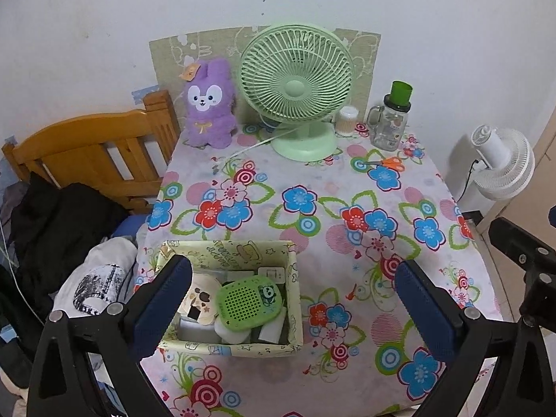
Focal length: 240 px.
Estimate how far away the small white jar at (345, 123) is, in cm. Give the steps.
Physical span ≈ 8.8 cm
Endpoints: (343, 136), (349, 105)
Apparent span = √((349 - 343)² + (136 - 105)²) = 32 px
Depth = focal length × physical span / apparent span = 240 × 8.8 / 32 = 66.0 cm
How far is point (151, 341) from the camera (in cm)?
6.5
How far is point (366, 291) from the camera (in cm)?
37.6
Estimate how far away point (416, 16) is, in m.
0.468
